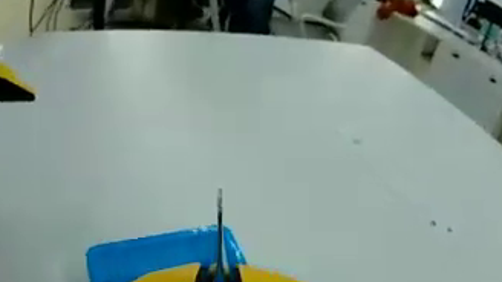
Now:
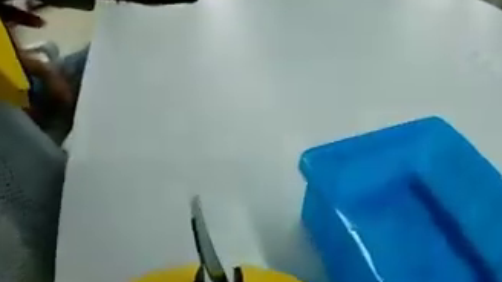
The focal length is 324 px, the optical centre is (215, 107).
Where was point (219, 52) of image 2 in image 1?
[87, 112]
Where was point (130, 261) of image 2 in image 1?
out of view
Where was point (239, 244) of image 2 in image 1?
out of view
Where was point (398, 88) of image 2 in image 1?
[234, 170]
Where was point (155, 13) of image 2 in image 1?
[50, 50]
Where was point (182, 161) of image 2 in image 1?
[30, 221]
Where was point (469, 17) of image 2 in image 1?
[359, 83]
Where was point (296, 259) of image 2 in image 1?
out of view
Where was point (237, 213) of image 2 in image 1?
[59, 270]
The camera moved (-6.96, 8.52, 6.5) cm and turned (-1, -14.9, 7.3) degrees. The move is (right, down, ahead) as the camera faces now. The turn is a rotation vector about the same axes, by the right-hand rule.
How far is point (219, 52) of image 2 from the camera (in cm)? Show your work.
In image 1: (87, 112)
Lens distortion: too large to triangulate
Depth ~ 41.4 cm
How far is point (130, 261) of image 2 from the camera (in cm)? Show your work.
In image 1: out of view, so can't triangulate
Depth ~ 17.5 cm
